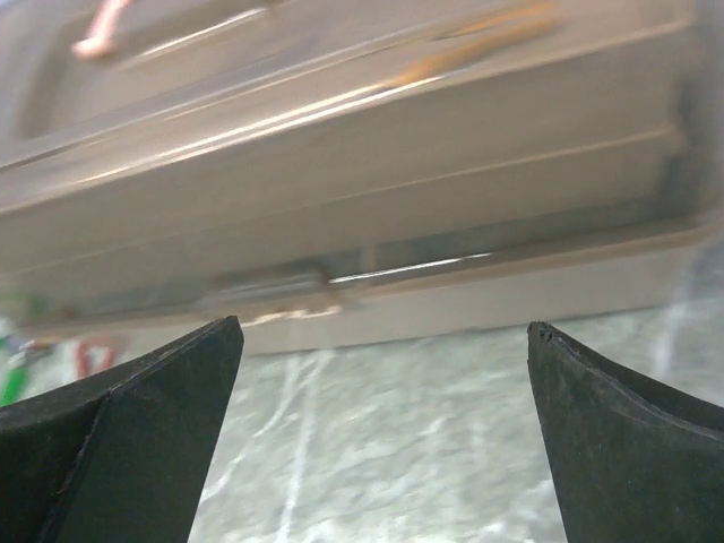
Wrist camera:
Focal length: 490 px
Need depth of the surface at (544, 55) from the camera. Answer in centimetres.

14.9

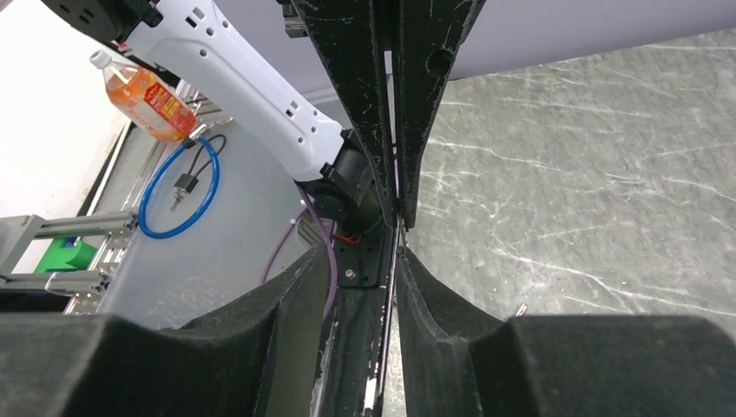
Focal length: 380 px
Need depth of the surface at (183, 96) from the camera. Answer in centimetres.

90.3

